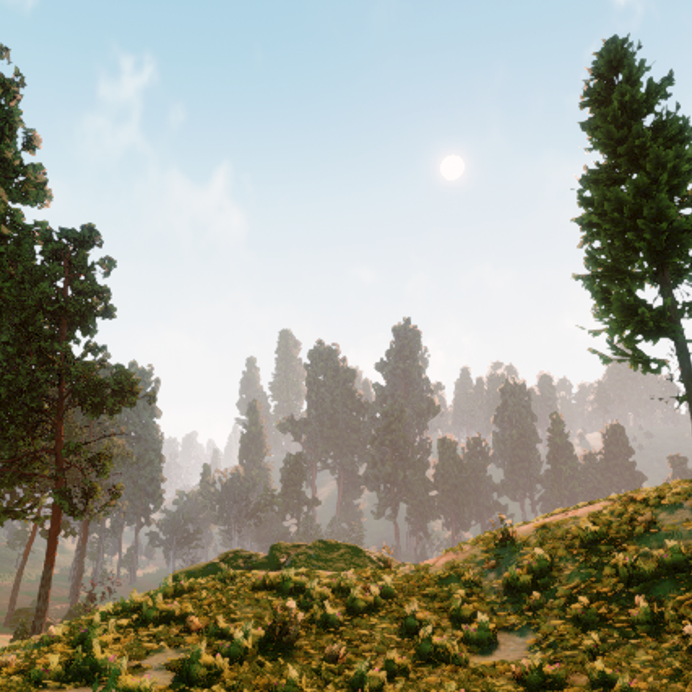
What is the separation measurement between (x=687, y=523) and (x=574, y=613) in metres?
3.72

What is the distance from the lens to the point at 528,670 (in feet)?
25.4

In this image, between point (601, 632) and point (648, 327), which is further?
point (648, 327)

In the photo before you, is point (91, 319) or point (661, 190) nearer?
point (661, 190)

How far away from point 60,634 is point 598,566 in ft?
36.9

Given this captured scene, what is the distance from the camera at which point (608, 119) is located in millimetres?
19419

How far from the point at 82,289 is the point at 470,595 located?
1278 inches

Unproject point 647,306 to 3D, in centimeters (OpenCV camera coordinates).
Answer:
(970, -116, 1753)

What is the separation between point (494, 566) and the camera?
13319mm

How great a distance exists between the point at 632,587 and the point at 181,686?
8.68 metres

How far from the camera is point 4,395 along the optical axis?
89.6 ft

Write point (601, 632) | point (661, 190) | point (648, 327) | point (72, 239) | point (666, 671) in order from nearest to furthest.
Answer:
point (666, 671)
point (601, 632)
point (648, 327)
point (661, 190)
point (72, 239)

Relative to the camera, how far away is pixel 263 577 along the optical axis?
1221cm

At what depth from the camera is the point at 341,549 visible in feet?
61.6

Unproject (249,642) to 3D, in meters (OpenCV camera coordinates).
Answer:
(-1.58, 4.83, 7.95)

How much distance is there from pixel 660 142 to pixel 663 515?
1274 cm

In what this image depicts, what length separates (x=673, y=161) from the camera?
58.1 ft

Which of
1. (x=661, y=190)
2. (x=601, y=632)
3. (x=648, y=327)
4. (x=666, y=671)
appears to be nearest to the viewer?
(x=666, y=671)

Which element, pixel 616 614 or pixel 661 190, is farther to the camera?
pixel 661 190

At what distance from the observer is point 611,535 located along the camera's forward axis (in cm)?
1215

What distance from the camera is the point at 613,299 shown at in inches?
650

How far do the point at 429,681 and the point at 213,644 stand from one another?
3.59 metres

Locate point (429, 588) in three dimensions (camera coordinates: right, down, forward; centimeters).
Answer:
(208, 617, 1269)
